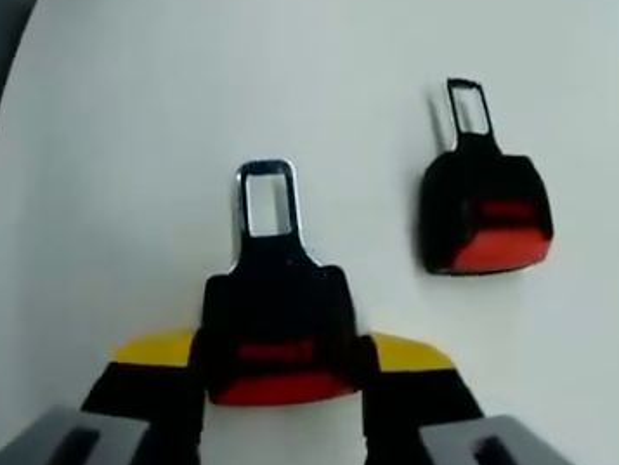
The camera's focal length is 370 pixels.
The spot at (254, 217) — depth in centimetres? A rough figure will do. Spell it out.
Fourteen centimetres.

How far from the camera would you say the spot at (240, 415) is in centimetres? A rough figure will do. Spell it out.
Thirteen centimetres.

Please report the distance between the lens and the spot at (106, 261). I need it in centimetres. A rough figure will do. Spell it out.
Fourteen centimetres.

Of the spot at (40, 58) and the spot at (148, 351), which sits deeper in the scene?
The spot at (40, 58).

